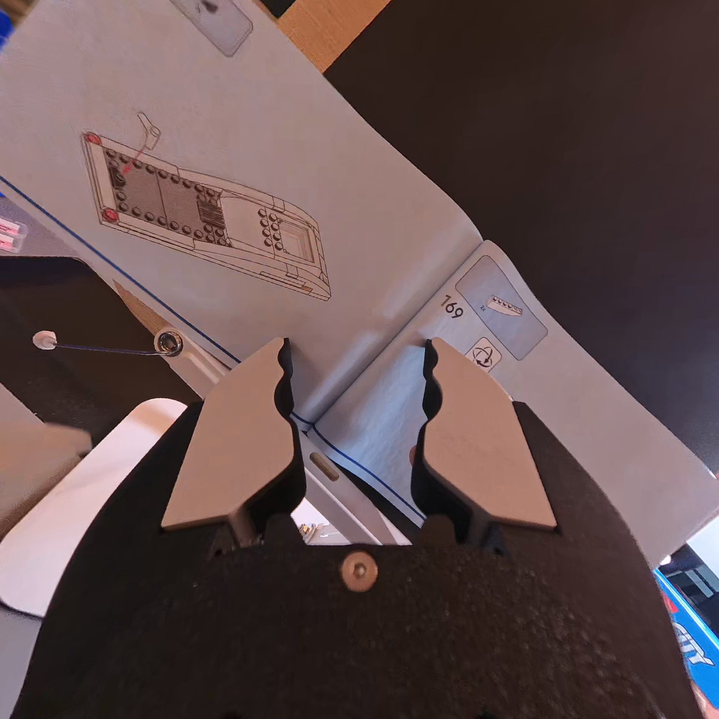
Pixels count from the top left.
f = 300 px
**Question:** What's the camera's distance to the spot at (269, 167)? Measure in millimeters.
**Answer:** Around 129 millimetres.

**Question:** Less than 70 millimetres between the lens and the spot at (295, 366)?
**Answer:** nope

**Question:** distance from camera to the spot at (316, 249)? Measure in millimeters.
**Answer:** It's about 135 millimetres away.

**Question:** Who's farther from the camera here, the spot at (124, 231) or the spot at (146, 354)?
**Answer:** The more distant is the spot at (146, 354).

